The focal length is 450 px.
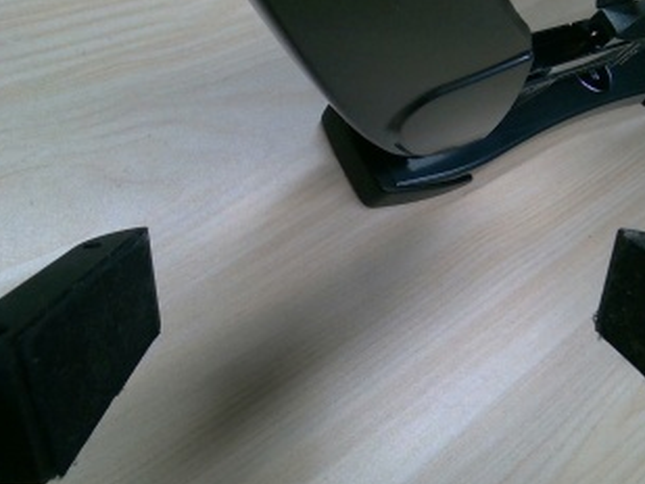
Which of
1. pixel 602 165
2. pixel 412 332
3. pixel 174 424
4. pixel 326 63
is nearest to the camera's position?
pixel 326 63

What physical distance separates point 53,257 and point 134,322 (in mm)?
78

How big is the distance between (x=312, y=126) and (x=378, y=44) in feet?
0.364

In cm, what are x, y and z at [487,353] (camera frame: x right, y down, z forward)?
(6.3, 4.3, 17.0)

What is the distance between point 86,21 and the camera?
17.3 cm

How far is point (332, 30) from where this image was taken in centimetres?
6.6

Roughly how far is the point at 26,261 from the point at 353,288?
10.5cm

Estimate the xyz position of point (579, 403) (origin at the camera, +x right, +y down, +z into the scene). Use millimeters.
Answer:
(102, 64, 173)

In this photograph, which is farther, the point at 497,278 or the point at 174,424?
the point at 497,278

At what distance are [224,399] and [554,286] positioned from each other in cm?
14.0

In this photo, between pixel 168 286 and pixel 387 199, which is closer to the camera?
pixel 168 286

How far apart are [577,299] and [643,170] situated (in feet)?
0.295

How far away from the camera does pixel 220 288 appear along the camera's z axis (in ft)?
0.506

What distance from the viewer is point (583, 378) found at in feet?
0.579

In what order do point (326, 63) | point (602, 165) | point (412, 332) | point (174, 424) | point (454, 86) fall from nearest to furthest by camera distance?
point (326, 63)
point (454, 86)
point (174, 424)
point (412, 332)
point (602, 165)

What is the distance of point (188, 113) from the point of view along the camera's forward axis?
0.563 feet

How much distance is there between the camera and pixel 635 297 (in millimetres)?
81

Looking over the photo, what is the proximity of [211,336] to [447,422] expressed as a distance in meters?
0.087

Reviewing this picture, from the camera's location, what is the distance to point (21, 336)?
0.189 ft

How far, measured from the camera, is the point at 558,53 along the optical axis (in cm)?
16.7

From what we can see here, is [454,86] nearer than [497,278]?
Yes

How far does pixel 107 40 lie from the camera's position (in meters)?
0.173

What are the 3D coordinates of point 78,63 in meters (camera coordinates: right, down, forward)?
(-0.088, -0.064, 0.167)
